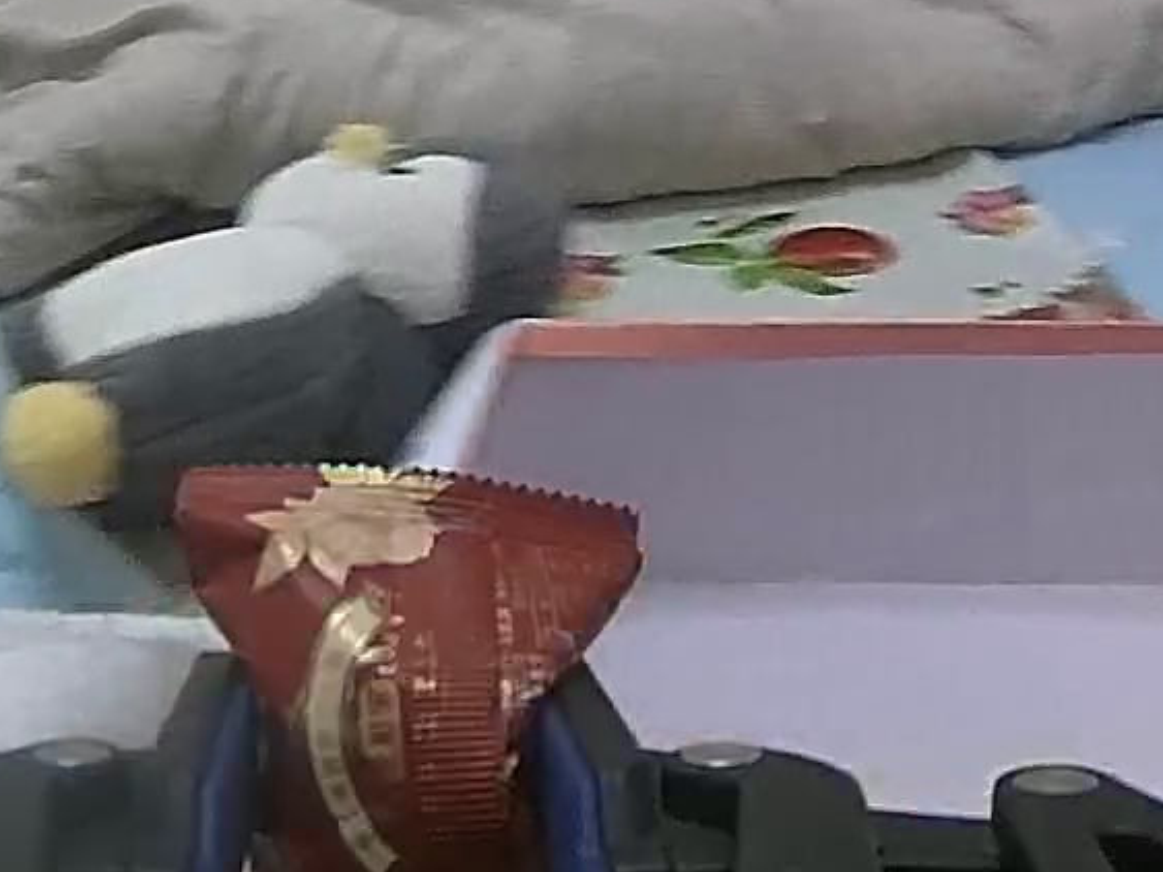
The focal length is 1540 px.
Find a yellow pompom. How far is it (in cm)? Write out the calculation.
Pixel: (63, 447)
Opposite edges: (59, 381), (59, 507)
Span in the image = 507 - 381 = 126 px
True span ≈ 4.9 cm
Distance from the camera = focal length · true span / span in the image = 1540 · 4.9 / 126 = 59.9 cm
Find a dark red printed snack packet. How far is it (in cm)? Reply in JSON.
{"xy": [395, 614], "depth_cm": 14.7}
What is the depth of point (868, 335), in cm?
52.9
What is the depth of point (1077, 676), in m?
0.51
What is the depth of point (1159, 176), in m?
0.83
